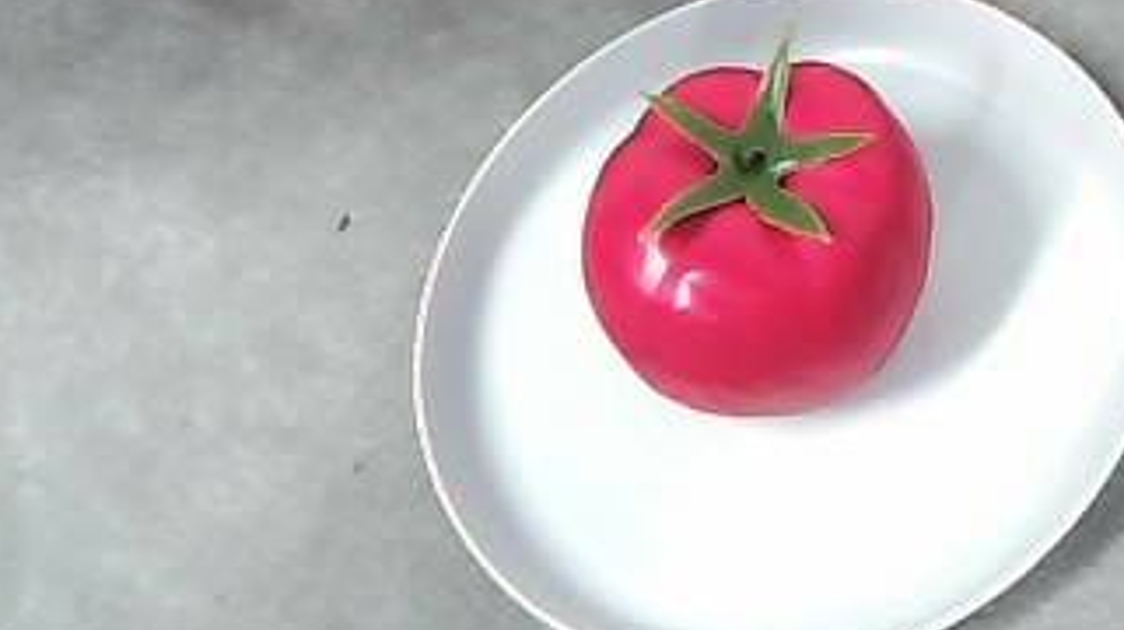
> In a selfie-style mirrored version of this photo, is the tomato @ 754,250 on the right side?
No.
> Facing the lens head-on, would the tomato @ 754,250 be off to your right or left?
Left.
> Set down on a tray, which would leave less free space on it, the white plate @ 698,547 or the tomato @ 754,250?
The white plate.
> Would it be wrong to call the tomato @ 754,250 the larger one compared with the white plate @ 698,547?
Yes.
